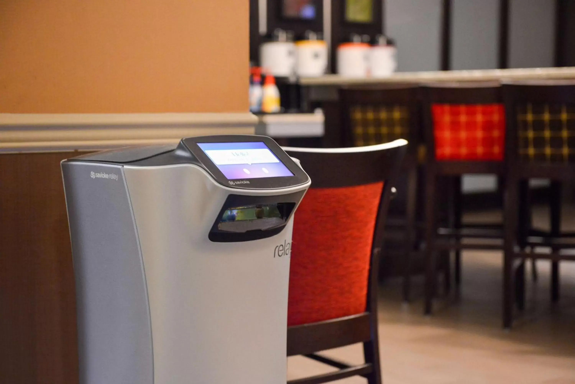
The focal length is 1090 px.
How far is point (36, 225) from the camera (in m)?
2.841
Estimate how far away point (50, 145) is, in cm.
284.9
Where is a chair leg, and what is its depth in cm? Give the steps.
Location: (509, 249)
Edge pixels: (506, 328), (511, 177)
Size in pixels = √((511 - 506)² + (328 - 177)²) = 151 px
Physical size ≈ 65.6 cm
Distance from the camera = focal length × physical size / size in pixels = 1090 × 65.6 / 151 = 473.5 cm
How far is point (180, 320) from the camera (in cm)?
248.8
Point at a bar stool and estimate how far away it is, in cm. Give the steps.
Location: (456, 156)
Edge pixels: (428, 314), (468, 84)
Size in pixels = √((468 - 428)² + (314 - 84)²) = 233 px
Physical size ≈ 104.6 cm
Distance from the camera = focal length × physical size / size in pixels = 1090 × 104.6 / 233 = 489.3 cm
